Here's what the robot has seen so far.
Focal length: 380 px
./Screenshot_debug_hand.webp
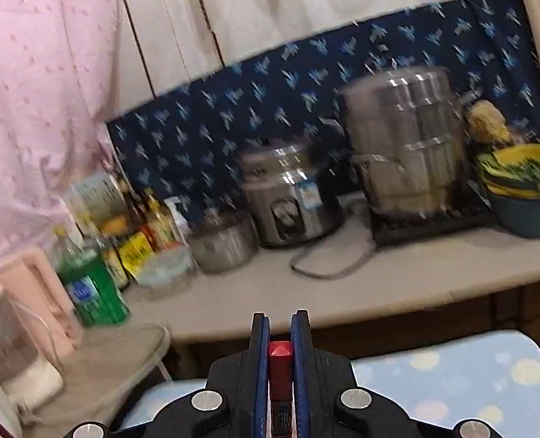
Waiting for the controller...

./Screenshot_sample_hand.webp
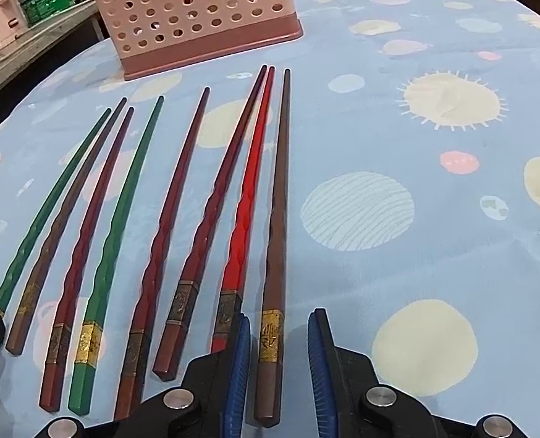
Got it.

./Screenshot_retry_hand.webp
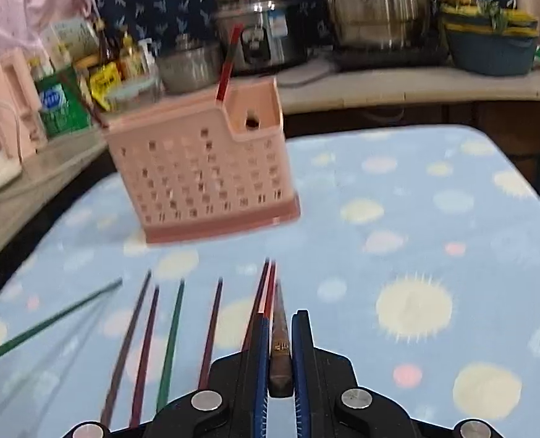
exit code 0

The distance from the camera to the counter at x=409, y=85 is 69 cm.
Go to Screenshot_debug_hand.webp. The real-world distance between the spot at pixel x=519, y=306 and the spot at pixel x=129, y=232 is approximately 107 cm.
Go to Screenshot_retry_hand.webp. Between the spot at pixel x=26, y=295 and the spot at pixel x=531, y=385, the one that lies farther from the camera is the spot at pixel x=26, y=295.
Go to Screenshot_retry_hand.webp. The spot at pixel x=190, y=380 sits 26 cm from the camera.
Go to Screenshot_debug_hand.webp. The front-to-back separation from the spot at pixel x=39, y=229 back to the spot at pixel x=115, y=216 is 30 cm.
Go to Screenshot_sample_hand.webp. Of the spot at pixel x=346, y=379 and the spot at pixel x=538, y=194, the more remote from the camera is the spot at pixel x=538, y=194.
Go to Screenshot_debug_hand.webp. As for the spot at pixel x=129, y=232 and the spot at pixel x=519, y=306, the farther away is the spot at pixel x=129, y=232.
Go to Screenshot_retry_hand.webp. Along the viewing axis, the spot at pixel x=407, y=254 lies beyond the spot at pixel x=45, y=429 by 9 cm.
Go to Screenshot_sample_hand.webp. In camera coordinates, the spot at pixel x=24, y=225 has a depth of 22 cm.
